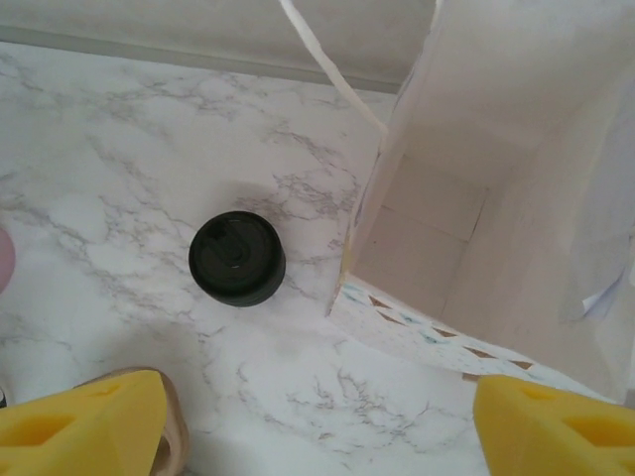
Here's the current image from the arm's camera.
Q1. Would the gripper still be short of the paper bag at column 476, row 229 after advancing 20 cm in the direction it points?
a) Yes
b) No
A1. a

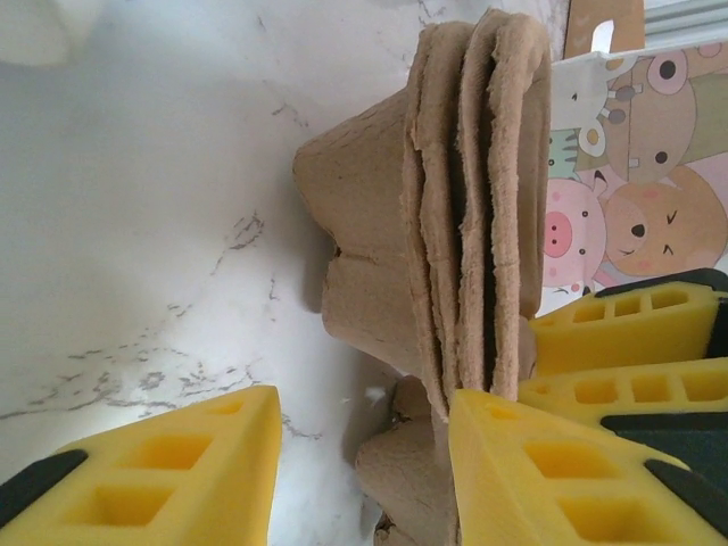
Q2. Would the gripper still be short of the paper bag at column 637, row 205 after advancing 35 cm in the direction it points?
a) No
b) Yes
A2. a

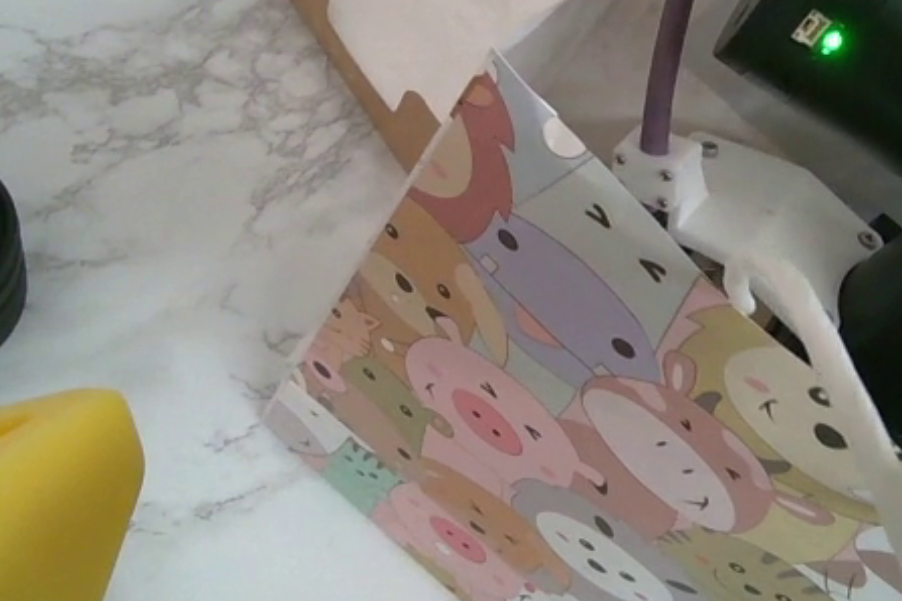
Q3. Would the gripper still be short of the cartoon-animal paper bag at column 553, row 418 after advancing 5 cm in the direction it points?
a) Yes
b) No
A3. a

